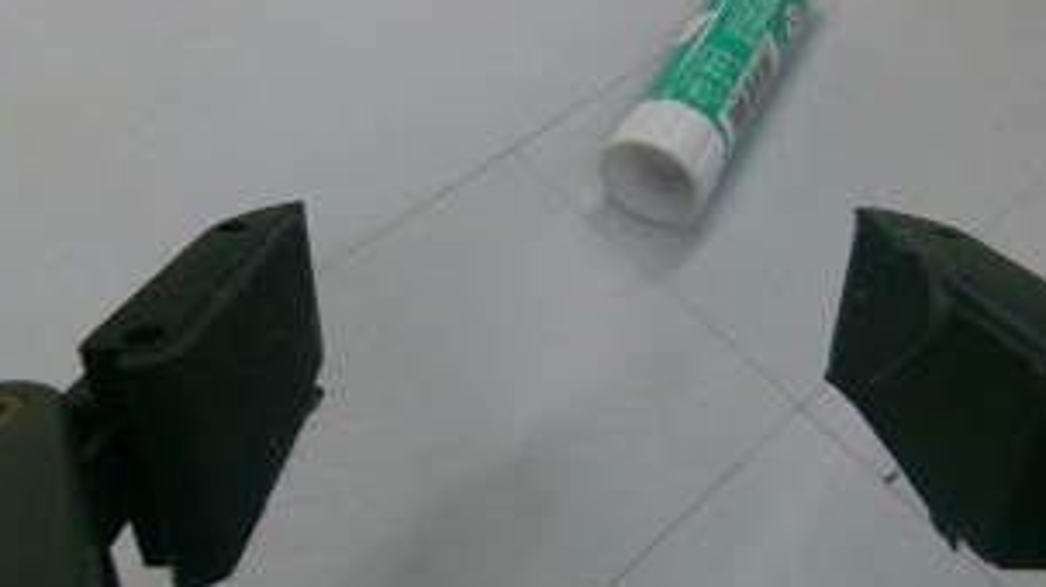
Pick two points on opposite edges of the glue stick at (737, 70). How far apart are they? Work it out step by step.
True span ≈ 2.5 cm
Endpoints: (678, 37), (771, 89)
Span in the image = √((771 - 678)² + (89 - 37)²) = 107 px
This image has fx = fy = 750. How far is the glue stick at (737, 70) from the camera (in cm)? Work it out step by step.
Depth = focal length × true span / span in the image = 750 × 2.5 / 107 = 17.5 cm
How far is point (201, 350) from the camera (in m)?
0.08
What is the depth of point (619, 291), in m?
0.17
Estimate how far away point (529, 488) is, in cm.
14.5
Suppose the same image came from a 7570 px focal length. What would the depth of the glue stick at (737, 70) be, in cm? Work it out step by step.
Depth = focal length × true span / span in the image = 7570 × 2.5 / 107 = 176.9 cm
